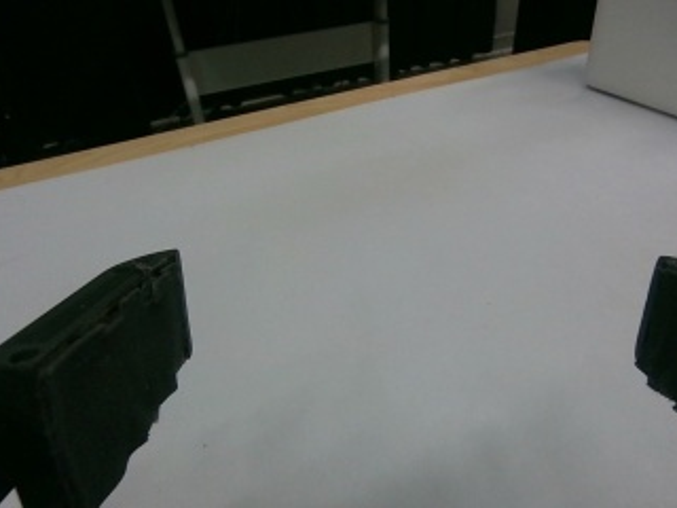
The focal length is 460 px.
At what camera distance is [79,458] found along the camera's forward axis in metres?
0.063

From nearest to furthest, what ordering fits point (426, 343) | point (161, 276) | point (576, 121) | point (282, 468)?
point (161, 276), point (282, 468), point (426, 343), point (576, 121)

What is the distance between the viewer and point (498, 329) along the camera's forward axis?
210mm

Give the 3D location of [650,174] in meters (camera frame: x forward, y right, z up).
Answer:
(0.308, 0.220, 0.056)

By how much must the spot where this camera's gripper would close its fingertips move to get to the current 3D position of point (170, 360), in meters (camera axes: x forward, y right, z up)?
(-0.029, -0.047, -0.011)

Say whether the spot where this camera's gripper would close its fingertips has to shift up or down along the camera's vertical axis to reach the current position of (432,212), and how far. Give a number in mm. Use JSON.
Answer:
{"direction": "up", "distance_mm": 34}

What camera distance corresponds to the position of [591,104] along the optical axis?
411 millimetres

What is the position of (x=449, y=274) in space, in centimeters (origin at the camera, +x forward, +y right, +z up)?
(24.3, 6.0, -1.1)

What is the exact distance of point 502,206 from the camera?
0.291 m

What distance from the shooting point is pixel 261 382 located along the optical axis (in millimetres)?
198

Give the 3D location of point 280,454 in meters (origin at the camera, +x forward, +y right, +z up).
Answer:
(0.172, -0.021, -0.074)

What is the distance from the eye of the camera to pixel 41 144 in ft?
5.935

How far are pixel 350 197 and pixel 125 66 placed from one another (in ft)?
4.767

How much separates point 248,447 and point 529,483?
0.336 ft

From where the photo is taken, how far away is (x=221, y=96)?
1.780m

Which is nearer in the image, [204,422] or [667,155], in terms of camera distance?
[204,422]

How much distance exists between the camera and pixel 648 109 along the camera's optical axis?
396 millimetres

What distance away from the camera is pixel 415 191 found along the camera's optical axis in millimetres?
313

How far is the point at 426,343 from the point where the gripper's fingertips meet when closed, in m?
0.103

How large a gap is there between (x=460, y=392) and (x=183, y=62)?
163.3cm

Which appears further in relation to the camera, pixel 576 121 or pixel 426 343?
pixel 576 121

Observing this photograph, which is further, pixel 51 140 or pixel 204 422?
pixel 51 140

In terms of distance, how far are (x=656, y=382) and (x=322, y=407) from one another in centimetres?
12.9

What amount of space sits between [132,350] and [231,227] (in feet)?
0.739

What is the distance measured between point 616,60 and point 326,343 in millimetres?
388

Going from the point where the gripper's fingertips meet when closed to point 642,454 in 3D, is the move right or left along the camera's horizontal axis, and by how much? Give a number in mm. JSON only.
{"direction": "right", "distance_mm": 93}

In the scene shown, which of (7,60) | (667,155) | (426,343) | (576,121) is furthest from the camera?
(7,60)
